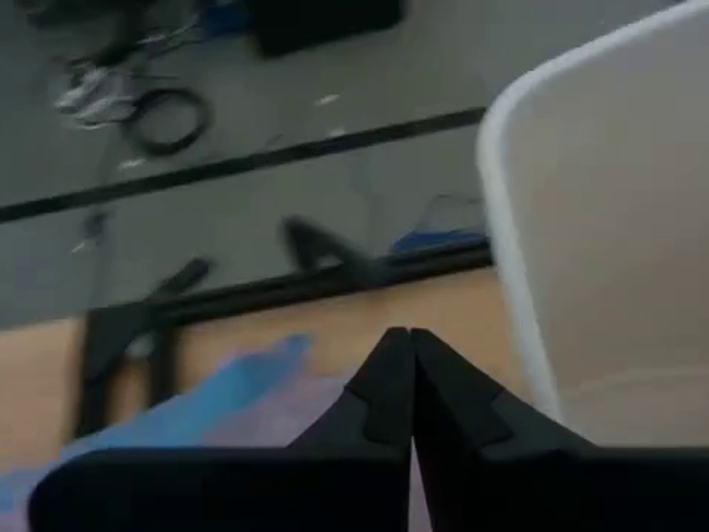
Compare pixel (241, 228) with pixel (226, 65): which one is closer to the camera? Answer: pixel (241, 228)
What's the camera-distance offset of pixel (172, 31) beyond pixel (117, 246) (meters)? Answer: ~0.52m
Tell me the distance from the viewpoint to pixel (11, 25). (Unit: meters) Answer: ~2.07m
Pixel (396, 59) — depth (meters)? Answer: ~1.78m
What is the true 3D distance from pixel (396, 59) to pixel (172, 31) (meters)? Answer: ~0.94m
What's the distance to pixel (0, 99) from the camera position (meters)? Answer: ~1.83m
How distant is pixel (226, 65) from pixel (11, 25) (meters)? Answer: ~1.02m
